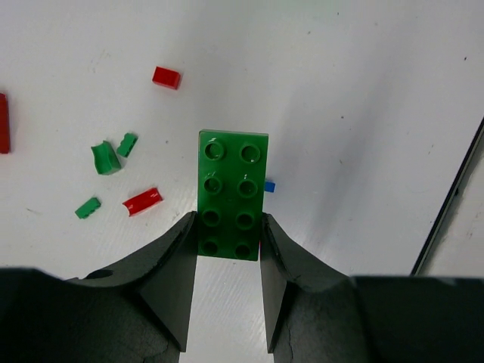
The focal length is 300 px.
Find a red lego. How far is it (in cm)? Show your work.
Position in the image: (165, 77)
Opposite edges: (153, 74), (179, 81)
Span in pixels = sqrt((179 - 153)^2 + (81 - 74)^2) = 27 px
Real span: about 2.6 cm
Depth = focal length * real span / span in pixels = 300 * 2.6 / 27 = 28.9 cm
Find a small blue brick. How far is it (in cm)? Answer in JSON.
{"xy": [271, 184], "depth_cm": 28.8}
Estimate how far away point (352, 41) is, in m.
0.301
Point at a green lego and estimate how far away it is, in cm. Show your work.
Position in the image: (232, 158)
Opposite edges: (225, 257), (234, 132)
Span in pixels = sqrt((234 - 225)^2 + (257 - 132)^2) = 125 px
Real span: about 6.1 cm
Depth = focal length * real span / span in pixels = 300 * 6.1 / 125 = 14.6 cm
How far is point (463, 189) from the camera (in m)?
0.291
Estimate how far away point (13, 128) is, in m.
0.312
